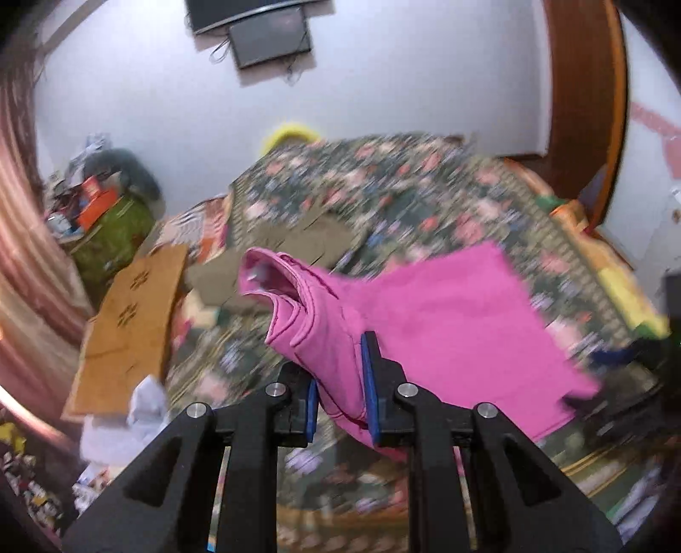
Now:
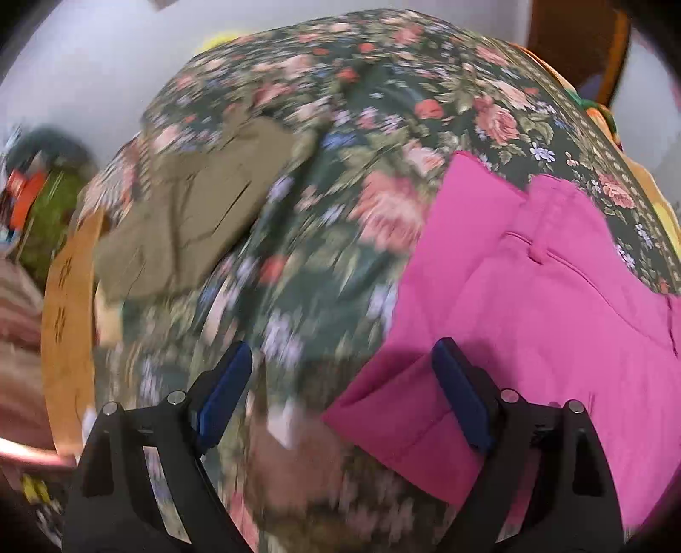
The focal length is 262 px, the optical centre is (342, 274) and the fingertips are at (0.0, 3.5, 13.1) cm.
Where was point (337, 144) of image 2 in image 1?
[376, 240]
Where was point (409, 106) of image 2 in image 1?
[420, 219]
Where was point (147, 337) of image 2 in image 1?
[235, 330]
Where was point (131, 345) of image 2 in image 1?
[224, 331]
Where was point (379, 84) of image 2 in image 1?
[405, 205]
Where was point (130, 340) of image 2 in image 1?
[223, 329]
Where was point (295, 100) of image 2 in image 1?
[352, 209]
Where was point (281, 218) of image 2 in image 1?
[341, 277]
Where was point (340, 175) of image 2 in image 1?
[375, 258]
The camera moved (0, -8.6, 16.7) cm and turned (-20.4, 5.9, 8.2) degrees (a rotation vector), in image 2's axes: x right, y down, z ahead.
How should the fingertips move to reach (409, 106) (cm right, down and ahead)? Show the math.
Match in image 1: (420, 219)
Lens distortion: too large to triangulate
Estimated depth: about 19.7 cm
Right of the camera: about 6.1 cm
Down from the camera: about -15.2 cm
From the fingertips = (right, down, depth) - fingertips = (6.1, -15.2, 19.7) - (0.0, 3.5, 13.1) = (6.1, -18.7, 6.6) cm
Would closing now pinch that exact spot? no
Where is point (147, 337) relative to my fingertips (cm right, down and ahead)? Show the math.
Match in image 1: (235, 330)
Lens distortion: too large to triangulate
Estimated depth: about 21.1 cm
Right of the camera: about -20.4 cm
Down from the camera: about 6.6 cm
From the fingertips = (right, down, depth) - fingertips = (-20.4, 6.6, 21.1) - (0.0, 3.5, 13.1) = (-20.4, 3.1, 8.0) cm
Would closing now pinch that exact spot? no
